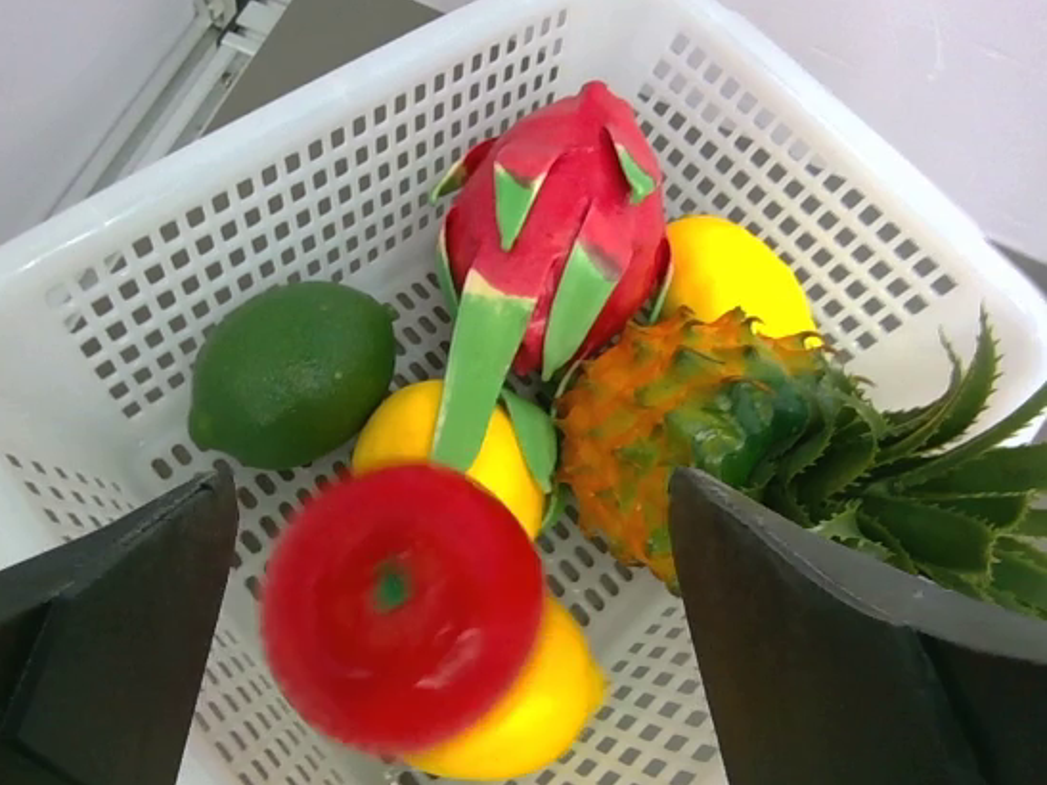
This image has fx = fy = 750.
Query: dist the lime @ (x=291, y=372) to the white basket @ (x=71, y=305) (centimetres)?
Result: I'd say 7.6 cm.
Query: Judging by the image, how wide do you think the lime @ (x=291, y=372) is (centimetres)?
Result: About 7.3 cm, judging by the image.
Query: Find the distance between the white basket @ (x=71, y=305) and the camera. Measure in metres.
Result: Around 0.247 m.
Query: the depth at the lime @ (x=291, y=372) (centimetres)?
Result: About 27.3 cm.
